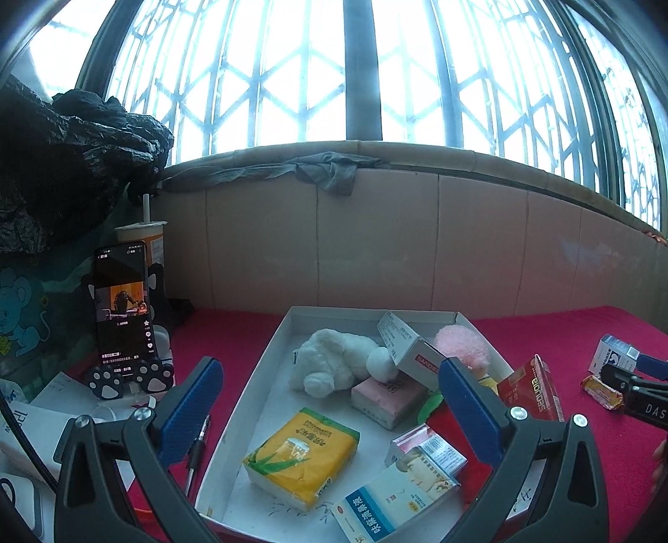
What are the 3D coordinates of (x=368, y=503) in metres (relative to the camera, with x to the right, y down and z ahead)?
(0.021, 0.120, 0.101)

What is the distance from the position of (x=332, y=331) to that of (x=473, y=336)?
13.9 centimetres

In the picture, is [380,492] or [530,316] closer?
[380,492]

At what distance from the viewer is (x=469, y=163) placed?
37.2cm

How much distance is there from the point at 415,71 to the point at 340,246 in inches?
21.09

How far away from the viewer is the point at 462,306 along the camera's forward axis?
411 millimetres

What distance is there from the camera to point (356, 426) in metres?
0.200

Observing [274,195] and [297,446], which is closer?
[297,446]

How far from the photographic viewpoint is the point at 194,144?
0.565 meters

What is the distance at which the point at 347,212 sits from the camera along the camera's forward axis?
1.259 ft

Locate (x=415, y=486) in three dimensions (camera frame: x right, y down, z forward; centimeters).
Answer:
(4.5, 10.6, 9.8)

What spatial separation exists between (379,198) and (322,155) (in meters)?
0.113

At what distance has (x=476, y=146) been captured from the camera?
20.85 inches

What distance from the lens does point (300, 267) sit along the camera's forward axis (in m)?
0.411

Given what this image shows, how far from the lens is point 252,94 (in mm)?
514

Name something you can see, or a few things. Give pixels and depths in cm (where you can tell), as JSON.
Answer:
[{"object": "white tray", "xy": [267, 364], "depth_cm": 24.8}, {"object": "pen", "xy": [196, 451], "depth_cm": 15.2}, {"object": "paw-shaped stand", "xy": [106, 383]}, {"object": "yellow tissue pack", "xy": [303, 455], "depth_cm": 14.0}, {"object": "white plush", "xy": [334, 364], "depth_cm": 22.2}, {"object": "straw", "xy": [146, 208], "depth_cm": 32.7}]

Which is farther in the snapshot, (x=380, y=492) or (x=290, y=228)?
(x=290, y=228)

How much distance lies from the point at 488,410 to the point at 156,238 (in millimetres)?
407
